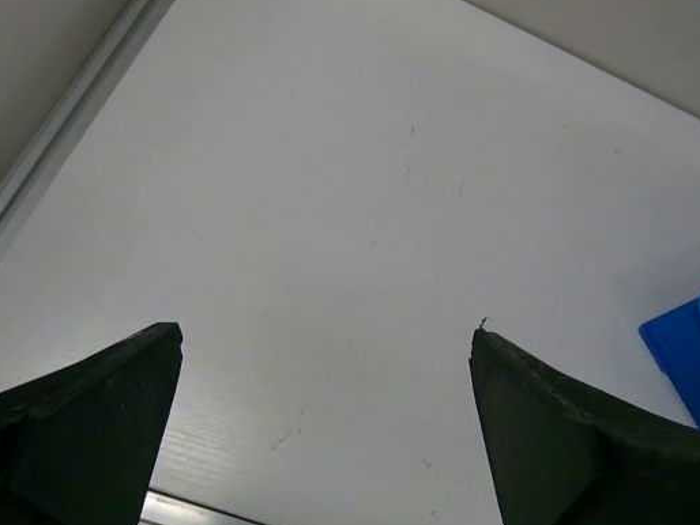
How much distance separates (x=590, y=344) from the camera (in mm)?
564

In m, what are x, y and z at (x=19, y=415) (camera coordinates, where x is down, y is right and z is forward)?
(0.023, -0.051, 0.080)

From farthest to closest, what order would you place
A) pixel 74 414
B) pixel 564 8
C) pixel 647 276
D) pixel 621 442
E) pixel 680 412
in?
pixel 564 8 > pixel 647 276 > pixel 680 412 > pixel 74 414 > pixel 621 442

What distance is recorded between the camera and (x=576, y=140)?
695mm

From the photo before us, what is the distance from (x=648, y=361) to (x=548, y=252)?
16.0cm

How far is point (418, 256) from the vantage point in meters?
0.543

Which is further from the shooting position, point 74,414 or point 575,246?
point 575,246

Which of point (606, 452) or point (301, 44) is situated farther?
point (301, 44)

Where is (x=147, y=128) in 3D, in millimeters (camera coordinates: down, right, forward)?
(-127, -192, 508)

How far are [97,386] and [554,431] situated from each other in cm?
8.2

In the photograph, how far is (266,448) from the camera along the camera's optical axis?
0.422m

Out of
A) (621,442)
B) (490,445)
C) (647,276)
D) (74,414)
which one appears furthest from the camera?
(647,276)

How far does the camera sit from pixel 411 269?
1.750 feet

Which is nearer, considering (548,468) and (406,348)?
(548,468)

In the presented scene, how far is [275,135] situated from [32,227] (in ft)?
0.792

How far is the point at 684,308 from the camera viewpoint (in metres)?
0.540

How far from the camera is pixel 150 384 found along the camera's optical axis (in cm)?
12.7

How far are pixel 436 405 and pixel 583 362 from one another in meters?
0.180

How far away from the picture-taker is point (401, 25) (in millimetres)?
683

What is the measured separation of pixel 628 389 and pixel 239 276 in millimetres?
416

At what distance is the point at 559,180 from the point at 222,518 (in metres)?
0.524

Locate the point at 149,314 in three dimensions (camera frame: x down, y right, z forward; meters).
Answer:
(0.043, -0.165, 0.437)

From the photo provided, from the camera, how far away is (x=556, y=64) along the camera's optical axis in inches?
29.48
